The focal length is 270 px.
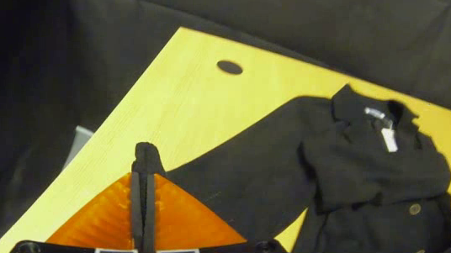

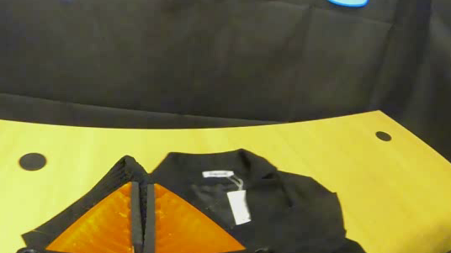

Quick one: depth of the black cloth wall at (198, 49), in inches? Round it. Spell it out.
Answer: twenty-three inches
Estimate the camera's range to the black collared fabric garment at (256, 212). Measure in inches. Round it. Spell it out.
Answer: fifteen inches
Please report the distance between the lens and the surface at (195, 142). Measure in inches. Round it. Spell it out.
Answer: twenty-one inches
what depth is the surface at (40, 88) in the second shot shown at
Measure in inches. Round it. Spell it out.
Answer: twenty-one inches
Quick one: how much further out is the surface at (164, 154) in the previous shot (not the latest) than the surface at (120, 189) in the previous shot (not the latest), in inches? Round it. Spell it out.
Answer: seven inches
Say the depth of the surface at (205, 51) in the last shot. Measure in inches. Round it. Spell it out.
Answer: twenty-three inches
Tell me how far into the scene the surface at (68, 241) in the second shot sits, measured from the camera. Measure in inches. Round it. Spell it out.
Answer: three inches
